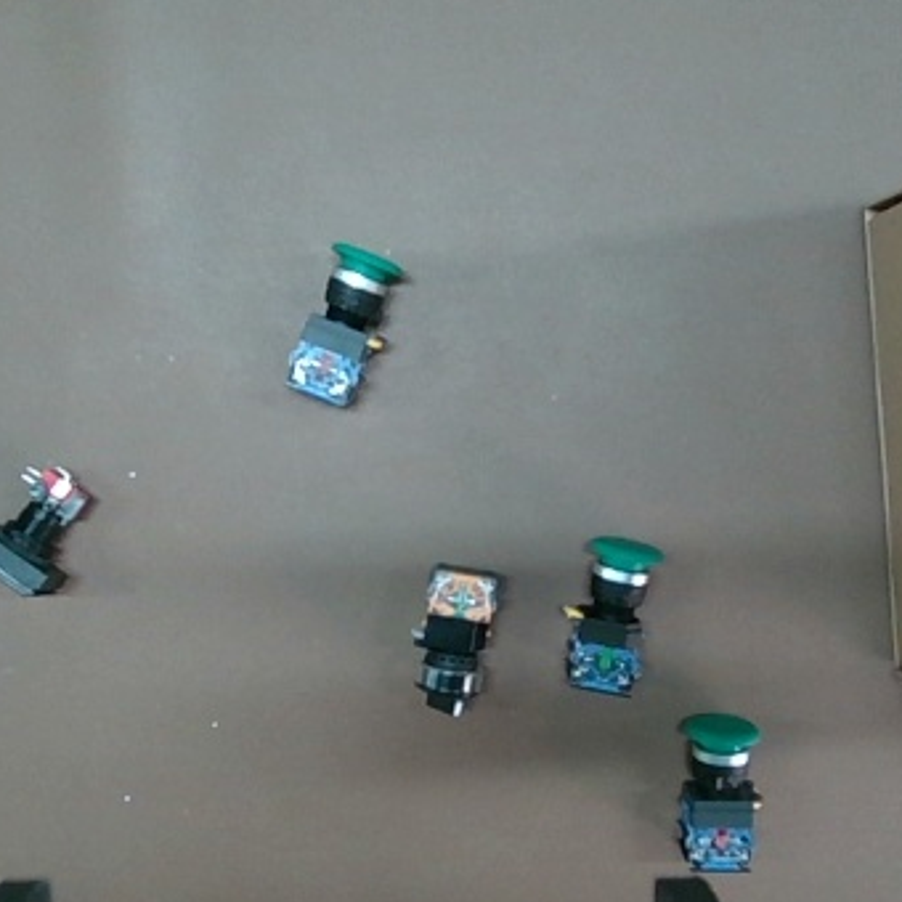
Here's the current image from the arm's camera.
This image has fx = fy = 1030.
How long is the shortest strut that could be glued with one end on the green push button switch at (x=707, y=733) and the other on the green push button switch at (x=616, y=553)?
87 millimeters.
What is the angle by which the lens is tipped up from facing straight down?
2°.
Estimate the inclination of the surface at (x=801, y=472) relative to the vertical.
90°.
